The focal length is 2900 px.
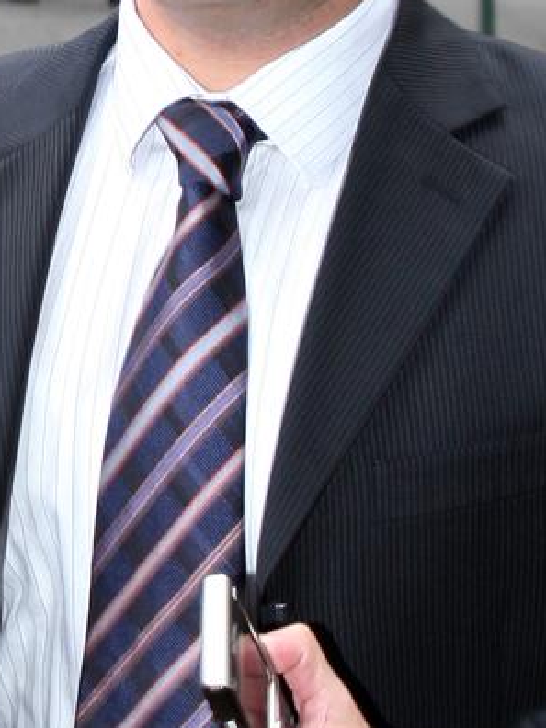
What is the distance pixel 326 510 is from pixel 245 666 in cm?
35

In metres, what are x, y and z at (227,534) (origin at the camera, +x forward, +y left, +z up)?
(2.13, 0.03, -0.12)

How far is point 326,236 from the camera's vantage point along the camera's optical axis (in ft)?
7.37

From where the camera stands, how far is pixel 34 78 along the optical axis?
2.44m

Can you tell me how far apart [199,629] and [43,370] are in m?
0.29

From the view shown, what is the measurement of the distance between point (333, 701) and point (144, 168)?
2.11 ft

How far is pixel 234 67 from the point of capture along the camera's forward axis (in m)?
2.29

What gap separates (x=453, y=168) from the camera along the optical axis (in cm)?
222

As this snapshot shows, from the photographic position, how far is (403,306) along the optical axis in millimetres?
2156

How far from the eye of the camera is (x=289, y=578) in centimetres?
210

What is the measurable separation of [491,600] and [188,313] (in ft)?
1.04

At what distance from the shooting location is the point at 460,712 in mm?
2143

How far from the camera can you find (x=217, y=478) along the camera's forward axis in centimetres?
214

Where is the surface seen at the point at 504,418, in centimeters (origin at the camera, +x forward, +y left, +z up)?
(211, -17, -4)

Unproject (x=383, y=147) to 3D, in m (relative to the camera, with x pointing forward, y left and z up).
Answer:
(2.25, -0.09, 0.17)

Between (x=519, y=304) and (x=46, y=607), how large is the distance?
1.41 feet

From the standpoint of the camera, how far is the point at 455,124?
2.25m

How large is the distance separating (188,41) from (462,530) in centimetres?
46
